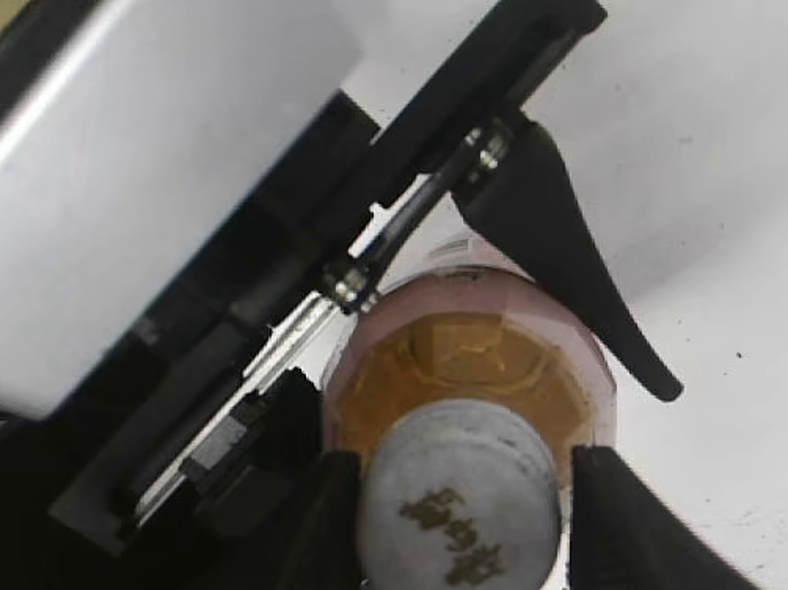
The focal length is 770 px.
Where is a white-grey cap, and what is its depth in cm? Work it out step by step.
Location: (460, 498)
Edge pixels: (360, 513), (559, 513)
Apparent size = 559 - 360 = 199 px
Physical size ≈ 2.8 cm
Distance = focal length · physical size / apparent size = 770 · 2.8 / 199 = 10.8 cm
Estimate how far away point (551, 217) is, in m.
0.149
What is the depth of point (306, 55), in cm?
7.6
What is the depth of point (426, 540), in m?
0.105
